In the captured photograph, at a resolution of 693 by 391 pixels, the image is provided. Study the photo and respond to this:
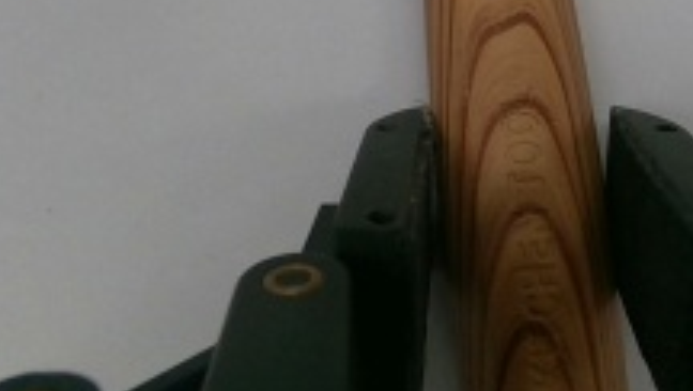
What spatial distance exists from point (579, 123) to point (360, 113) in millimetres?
36

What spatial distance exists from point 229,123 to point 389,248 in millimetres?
50

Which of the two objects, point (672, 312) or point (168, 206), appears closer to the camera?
point (672, 312)

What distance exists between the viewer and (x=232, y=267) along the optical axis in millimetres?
112

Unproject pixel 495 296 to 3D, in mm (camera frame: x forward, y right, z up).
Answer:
(85, 18, -12)

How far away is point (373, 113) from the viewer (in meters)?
0.109

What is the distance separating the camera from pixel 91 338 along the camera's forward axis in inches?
4.55

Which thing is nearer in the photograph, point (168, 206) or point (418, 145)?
point (418, 145)

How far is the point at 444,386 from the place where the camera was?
0.095 metres

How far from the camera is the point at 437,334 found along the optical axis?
0.310ft

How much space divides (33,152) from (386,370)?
7.2 cm

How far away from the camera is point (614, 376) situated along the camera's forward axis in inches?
3.31

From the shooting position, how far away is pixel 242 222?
11.2 cm

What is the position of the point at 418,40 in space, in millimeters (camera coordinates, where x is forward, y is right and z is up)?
(107, 11, 24)

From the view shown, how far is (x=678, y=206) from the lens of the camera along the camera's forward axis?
0.069m

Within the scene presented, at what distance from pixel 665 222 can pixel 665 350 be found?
0.048 feet

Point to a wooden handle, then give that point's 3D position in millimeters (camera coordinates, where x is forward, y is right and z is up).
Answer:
[514, 65], at (86, 21, 17)
